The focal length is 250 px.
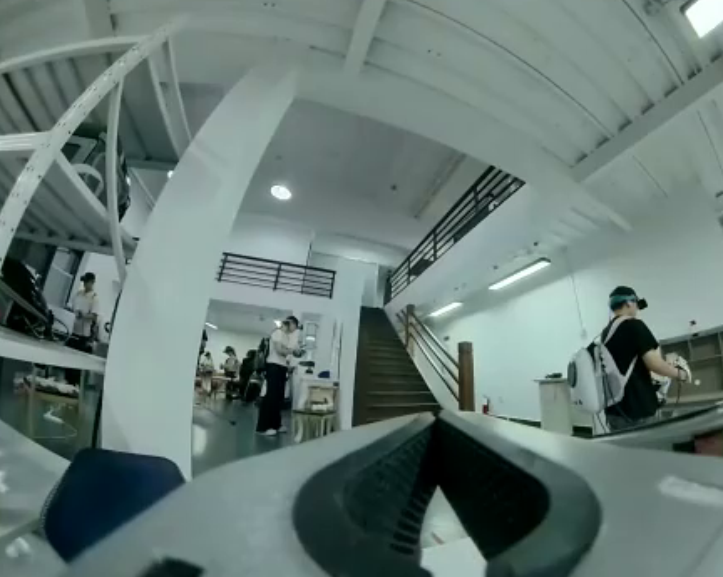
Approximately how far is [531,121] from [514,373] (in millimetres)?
3347

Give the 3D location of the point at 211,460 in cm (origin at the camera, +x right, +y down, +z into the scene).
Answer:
(-133.5, 141.4, 183.5)

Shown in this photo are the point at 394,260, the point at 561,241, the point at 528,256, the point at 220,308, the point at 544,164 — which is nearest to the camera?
the point at 544,164

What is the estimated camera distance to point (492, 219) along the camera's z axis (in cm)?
264.1

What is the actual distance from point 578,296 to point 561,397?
1.295 metres

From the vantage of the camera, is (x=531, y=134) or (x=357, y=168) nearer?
(x=531, y=134)

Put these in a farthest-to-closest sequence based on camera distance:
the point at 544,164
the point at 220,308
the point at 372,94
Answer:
1. the point at 220,308
2. the point at 544,164
3. the point at 372,94

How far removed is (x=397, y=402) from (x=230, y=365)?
367.1 cm

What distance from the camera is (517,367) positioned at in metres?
3.158

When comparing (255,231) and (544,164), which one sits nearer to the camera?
(544,164)

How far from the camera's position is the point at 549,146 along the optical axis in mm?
1479

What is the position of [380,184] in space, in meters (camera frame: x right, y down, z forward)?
(0.353, -2.229, 5.218)

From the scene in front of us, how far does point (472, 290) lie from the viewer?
4.265 metres

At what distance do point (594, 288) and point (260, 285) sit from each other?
623.9 centimetres

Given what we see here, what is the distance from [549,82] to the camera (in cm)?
104.9

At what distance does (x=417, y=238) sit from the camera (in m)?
6.072

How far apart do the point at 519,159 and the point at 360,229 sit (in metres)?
4.625

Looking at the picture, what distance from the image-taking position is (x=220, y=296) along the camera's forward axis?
18.492ft

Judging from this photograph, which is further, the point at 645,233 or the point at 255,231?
the point at 255,231

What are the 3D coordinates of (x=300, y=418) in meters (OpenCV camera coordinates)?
(-0.690, 1.368, 2.555)

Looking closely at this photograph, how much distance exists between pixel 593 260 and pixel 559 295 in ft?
2.153

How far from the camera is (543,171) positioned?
151.1 centimetres

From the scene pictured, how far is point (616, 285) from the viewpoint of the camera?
192.6 centimetres
